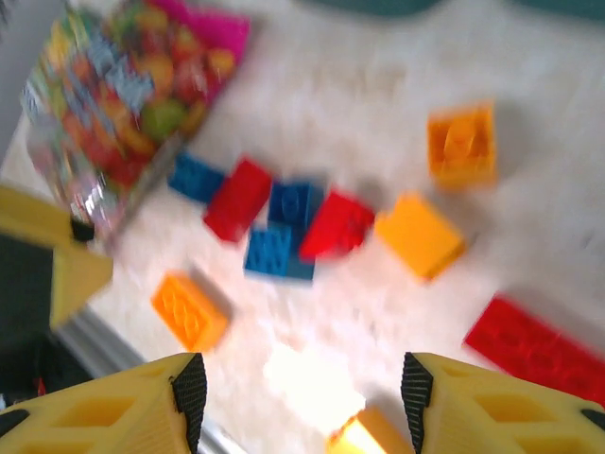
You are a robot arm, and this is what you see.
Operator: Which way does the blue lego at (194, 179) travel if it's shoved inward, toward the photo's middle, right or left?
Robot: right
Operator: If the blue lego at (194, 179) slid a bit leftward in the camera's view, would the room between it and the gripper become larger or smaller?
Robot: larger
Operator: If a scanner read this picture from top to bottom, which of the red lego at (242, 196) or the orange cube at (194, 319) would get scanned first?
Robot: the red lego
